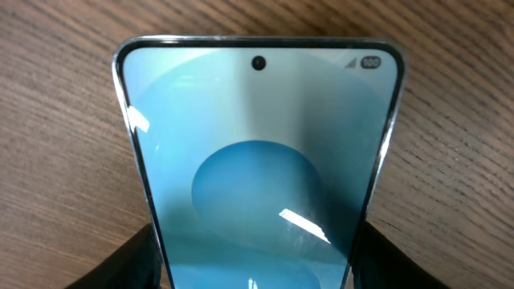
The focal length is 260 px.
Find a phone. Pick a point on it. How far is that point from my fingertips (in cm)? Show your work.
Where the fingertips would meet: at (254, 237), depth ≈ 9.5 cm
Phone: at (259, 113), depth ≈ 6.4 cm
Ahead = object depth − fingertip depth = 6.4 − 9.5 = -3.1 cm
Right of the fingertips ≈ 0.2 cm
Down from the fingertips ≈ -4.2 cm
Straight-line distance = √(ahead² + right² + down²) = √((-3.1)² + 0.2² + (-4.2)²) = 5.2 cm
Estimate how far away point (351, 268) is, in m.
0.088
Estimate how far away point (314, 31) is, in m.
0.066
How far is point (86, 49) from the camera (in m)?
0.069
